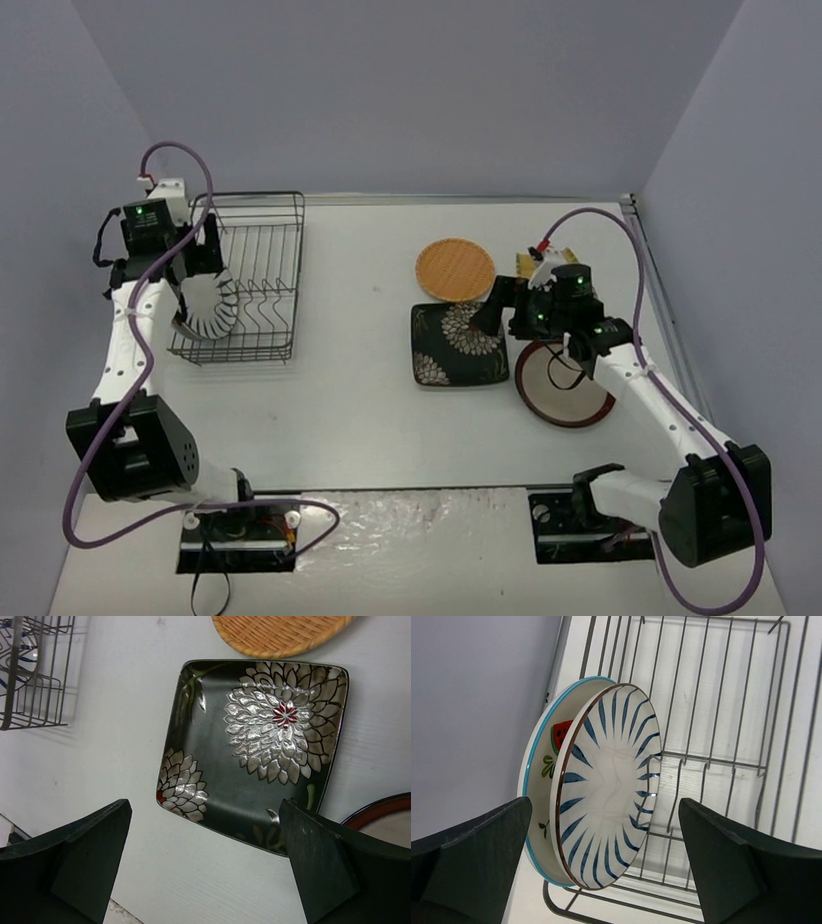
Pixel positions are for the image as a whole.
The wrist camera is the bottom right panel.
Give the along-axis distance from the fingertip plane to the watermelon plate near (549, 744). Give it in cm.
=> 5.0 cm.
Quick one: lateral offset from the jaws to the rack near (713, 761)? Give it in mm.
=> 141 mm right.
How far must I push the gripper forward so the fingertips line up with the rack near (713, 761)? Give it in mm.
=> 151 mm.
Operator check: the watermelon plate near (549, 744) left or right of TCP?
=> Left.
